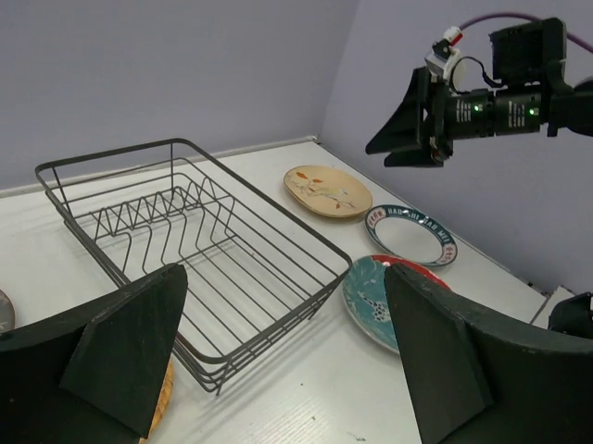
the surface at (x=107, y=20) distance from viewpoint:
22.6in
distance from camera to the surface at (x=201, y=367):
15.8in
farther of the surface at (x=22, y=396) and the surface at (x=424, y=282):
the surface at (x=424, y=282)
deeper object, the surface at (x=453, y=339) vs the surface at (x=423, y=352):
the surface at (x=423, y=352)
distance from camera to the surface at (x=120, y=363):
3.8in
